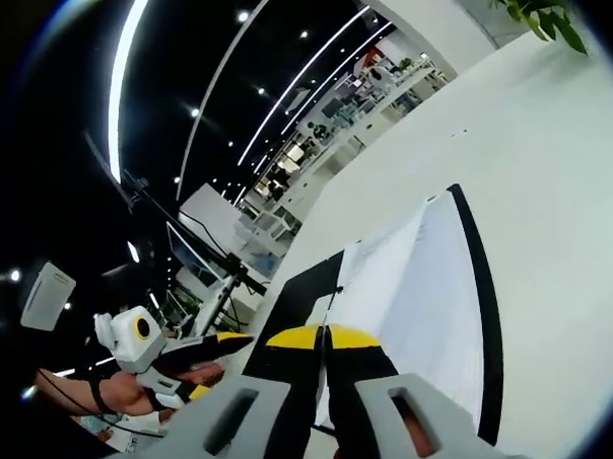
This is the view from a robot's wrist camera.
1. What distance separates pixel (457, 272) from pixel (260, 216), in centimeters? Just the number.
340.3
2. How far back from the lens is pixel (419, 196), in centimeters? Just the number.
32.1
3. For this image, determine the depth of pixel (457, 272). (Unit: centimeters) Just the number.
16.3
